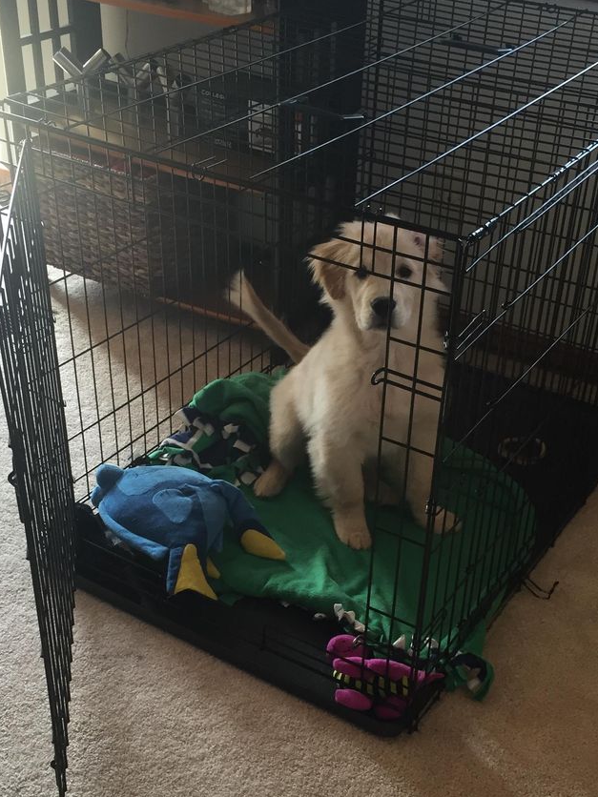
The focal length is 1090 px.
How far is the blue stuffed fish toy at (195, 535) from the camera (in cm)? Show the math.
Edges: (96, 475), (216, 595)
Actual size ≈ 33.1 cm
Size in the image = √((216 − 96)² + (595 − 475)²) = 170 px
Depth = focal length × actual size / size in the image = 1090 × 33.1 / 170 = 212.2 cm
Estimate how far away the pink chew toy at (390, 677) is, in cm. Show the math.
Edges: (331, 637), (435, 684)
Actual size ≈ 19.4 cm
Size in the image = √((435 − 331)² + (684 − 637)²) = 114 px
Depth = focal length × actual size / size in the image = 1090 × 19.4 / 114 = 185.5 cm
